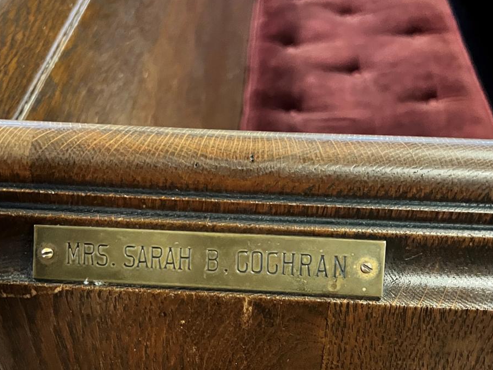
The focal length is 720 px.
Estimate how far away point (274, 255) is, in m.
0.207
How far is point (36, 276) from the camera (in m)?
0.216
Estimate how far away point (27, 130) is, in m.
0.212
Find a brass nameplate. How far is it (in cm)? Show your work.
Position in the image: (209, 261)
Opposite edges: (36, 251), (382, 269)
Span in pixels = √((382 − 36)² + (269 − 251)²) = 346 px
Physical span ≈ 10.1 cm
Depth = focal length × physical span ÷ span in pixels = 720 × 10.1 ÷ 346 = 21.0 cm
